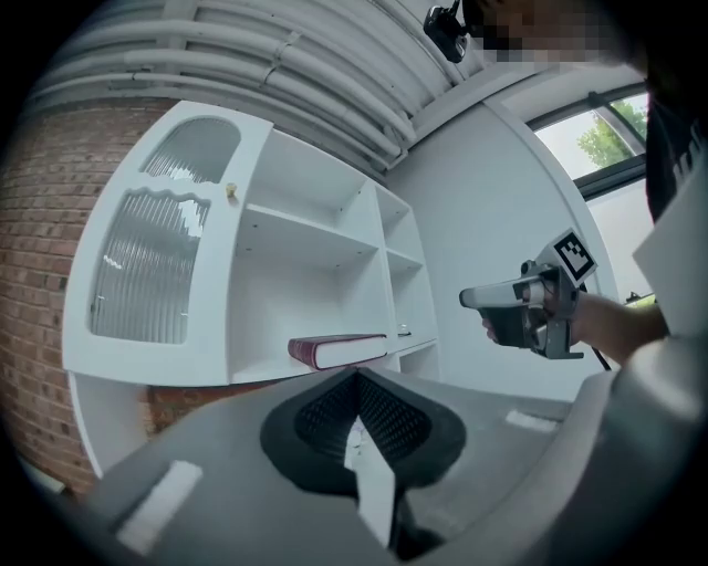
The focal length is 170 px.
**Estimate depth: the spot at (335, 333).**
609 mm

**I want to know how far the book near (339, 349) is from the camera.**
278 mm

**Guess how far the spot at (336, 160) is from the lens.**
506 mm

